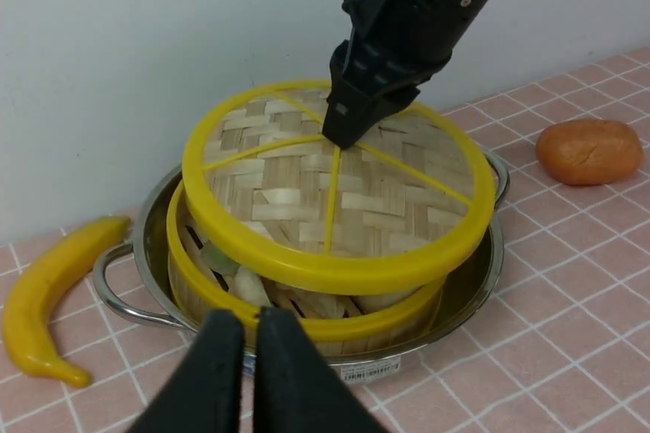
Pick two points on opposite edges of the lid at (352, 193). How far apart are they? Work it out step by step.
Real span ≈ 20.6 cm
Opposite edges: (183, 155), (487, 225)
Span in pixels = √((487 - 183)² + (225 - 155)²) = 312 px
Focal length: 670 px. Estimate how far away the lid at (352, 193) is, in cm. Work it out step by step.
Distance = focal length × real span / span in pixels = 670 × 20.6 / 312 = 44.2 cm
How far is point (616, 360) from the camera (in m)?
0.475
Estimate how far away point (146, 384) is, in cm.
48.7
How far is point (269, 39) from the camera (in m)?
0.618
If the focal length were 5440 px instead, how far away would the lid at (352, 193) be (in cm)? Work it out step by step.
Distance = focal length × real span / span in pixels = 5440 × 20.6 / 312 = 359.2 cm
